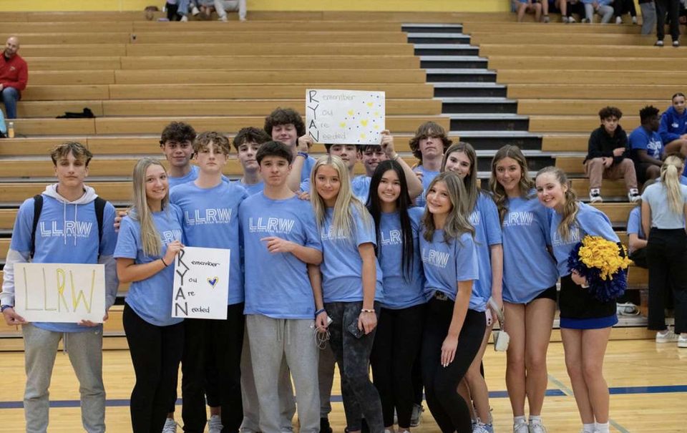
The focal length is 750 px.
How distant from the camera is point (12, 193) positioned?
6801mm

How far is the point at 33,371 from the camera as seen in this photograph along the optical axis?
11.0 feet

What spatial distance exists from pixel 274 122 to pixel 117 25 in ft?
22.4

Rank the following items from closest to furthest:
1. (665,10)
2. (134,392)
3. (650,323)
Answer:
(134,392) < (650,323) < (665,10)

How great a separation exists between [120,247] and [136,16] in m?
8.18

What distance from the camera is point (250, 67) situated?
904 centimetres

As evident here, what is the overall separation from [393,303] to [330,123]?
1050mm

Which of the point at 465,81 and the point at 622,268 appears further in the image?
the point at 465,81

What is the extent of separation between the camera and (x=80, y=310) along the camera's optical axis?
3330mm

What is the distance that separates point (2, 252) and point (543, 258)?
4.55 metres

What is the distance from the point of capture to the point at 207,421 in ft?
13.1

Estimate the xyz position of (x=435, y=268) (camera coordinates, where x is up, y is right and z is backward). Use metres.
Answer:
(-0.24, 0.42, -3.45)

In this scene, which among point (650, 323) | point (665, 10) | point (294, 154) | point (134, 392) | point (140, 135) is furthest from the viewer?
point (665, 10)

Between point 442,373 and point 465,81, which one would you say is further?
point 465,81

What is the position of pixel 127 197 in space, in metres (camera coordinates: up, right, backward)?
(0.17, -1.97, -6.80)

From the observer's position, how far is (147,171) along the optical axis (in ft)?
10.9

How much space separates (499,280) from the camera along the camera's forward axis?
3.62m

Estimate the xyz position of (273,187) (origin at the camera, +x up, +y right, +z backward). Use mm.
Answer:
(136, -323, -3463)

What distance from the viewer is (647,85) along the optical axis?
29.5 feet

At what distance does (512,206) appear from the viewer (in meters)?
3.72

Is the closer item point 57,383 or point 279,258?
point 279,258

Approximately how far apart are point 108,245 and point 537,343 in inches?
83.0

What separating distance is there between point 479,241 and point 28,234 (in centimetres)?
207
